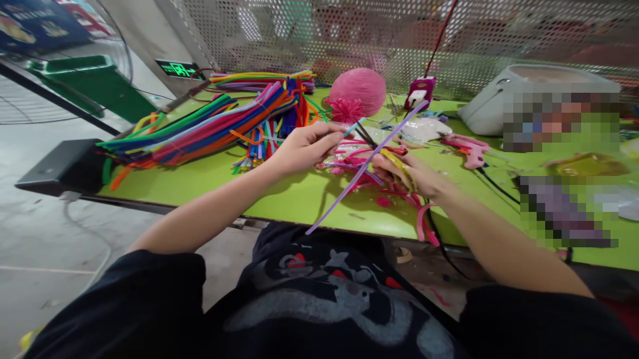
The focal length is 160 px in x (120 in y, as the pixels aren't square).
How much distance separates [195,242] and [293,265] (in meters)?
0.156

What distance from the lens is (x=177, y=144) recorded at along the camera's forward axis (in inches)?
11.39

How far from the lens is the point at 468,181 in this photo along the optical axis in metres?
0.331

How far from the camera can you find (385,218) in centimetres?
26.2

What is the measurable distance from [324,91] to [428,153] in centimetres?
42.2

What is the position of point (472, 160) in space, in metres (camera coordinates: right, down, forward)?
(0.330, -0.059, 0.345)

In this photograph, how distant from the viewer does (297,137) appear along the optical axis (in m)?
0.203

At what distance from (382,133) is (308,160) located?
0.951 feet

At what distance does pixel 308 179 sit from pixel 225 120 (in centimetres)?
22.8

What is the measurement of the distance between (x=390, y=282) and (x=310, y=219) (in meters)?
0.206

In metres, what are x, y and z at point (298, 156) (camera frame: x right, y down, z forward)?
(-0.031, -0.043, 0.203)

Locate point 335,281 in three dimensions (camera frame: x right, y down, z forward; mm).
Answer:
(17, 174, 203)

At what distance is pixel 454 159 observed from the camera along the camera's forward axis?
36.5 cm

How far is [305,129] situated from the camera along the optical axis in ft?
0.674

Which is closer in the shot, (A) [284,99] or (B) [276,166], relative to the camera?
(B) [276,166]

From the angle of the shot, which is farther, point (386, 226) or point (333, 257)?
point (333, 257)

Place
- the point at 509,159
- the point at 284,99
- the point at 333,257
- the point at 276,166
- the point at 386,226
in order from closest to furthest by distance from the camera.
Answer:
the point at 276,166 → the point at 386,226 → the point at 333,257 → the point at 284,99 → the point at 509,159

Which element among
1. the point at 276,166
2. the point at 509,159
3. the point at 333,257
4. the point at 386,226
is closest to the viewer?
the point at 276,166

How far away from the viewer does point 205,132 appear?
302 mm

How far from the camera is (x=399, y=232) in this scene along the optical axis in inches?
9.74

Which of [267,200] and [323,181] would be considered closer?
[267,200]

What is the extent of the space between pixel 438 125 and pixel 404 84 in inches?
12.42

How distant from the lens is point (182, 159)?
0.302 metres
